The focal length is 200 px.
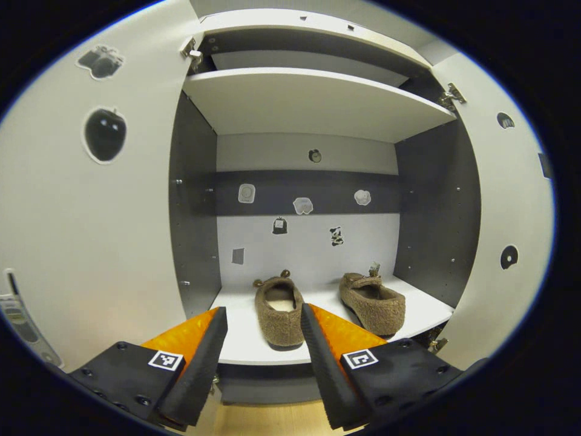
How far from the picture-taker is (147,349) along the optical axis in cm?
5.6

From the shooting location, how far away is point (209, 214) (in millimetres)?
383

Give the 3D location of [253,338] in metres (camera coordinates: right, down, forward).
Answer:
(-0.054, 0.228, 0.261)

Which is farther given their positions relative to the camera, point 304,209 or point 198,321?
point 304,209

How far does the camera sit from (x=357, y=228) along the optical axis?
498 mm

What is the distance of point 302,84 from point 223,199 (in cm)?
33.7

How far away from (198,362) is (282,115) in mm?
449

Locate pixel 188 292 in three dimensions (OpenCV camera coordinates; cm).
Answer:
(-14.6, 12.6, 23.6)

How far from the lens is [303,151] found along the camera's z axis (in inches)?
18.12

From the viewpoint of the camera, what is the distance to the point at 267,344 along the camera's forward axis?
0.809 ft

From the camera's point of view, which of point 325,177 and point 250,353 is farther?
point 325,177

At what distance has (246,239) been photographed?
18.18 inches

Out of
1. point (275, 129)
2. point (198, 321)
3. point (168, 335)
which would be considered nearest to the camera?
point (168, 335)

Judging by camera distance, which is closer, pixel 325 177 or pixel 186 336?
pixel 186 336

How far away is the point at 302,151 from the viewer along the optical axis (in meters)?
0.46

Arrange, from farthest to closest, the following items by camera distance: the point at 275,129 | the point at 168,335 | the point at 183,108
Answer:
the point at 275,129 → the point at 183,108 → the point at 168,335

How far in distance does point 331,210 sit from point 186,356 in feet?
1.51

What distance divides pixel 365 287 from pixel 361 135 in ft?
1.38

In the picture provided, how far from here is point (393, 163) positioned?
49.5cm

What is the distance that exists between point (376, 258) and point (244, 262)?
0.37m

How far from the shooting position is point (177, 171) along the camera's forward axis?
0.718 ft

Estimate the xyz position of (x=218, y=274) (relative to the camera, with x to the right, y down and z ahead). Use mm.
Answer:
(-174, 159, 431)

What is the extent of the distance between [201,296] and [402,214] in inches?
21.91
